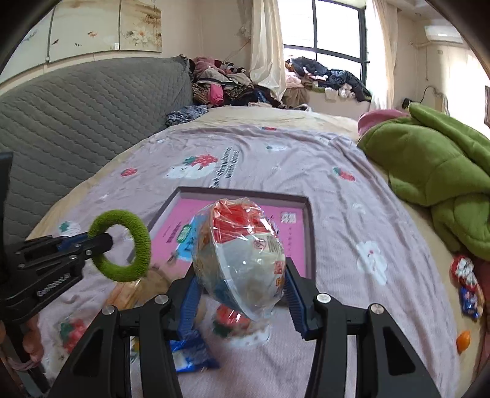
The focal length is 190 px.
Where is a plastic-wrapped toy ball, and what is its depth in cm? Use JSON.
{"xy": [239, 259], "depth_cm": 8.2}
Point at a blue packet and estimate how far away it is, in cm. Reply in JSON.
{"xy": [191, 354], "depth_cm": 16.4}
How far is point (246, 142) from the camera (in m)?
0.677
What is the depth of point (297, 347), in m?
0.187
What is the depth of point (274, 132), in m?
0.759
